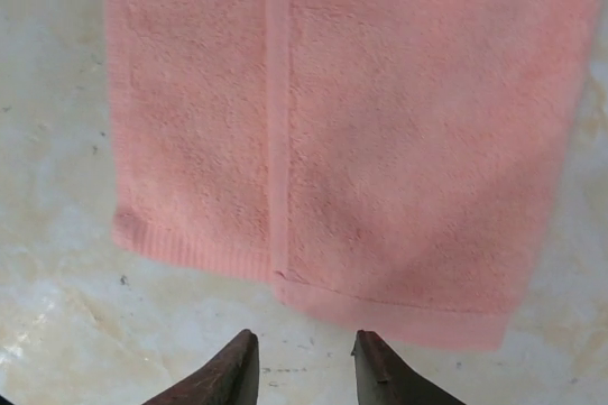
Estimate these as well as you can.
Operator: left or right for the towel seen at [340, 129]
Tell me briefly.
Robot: Right, judging by the image.
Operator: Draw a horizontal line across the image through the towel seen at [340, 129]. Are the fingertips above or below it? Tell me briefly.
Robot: In the image, the fingertips are below the towel seen at [340, 129].
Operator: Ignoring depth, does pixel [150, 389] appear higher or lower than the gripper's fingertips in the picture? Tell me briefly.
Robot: In the picture, pixel [150, 389] appears lower than the gripper's fingertips.
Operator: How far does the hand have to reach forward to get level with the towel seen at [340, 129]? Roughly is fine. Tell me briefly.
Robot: About 62 mm, forward only.
